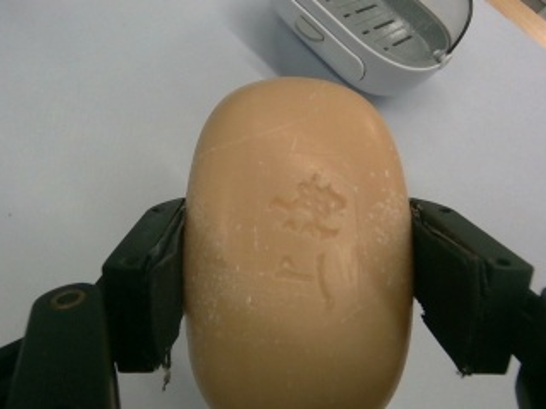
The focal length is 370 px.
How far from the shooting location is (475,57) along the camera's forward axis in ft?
0.93

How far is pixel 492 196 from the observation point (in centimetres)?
24.2

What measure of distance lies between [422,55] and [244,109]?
174 mm

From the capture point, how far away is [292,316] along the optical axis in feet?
0.24

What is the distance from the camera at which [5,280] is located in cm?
18.6

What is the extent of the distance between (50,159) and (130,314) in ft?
0.59

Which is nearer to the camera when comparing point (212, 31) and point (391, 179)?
point (391, 179)

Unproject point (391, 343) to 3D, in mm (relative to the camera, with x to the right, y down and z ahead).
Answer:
(25, 30, 80)

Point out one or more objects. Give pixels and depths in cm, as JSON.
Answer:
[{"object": "dish", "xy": [381, 40], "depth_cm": 22.4}]

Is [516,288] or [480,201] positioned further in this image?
[480,201]

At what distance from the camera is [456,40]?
0.22m

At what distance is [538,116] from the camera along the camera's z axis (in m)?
0.27

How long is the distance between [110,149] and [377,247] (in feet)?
0.61

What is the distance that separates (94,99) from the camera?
227mm

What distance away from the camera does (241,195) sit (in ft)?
0.26

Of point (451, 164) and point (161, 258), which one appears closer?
point (161, 258)

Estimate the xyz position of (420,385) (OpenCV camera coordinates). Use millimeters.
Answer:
(77, 95, 195)

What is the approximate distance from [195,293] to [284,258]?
22mm
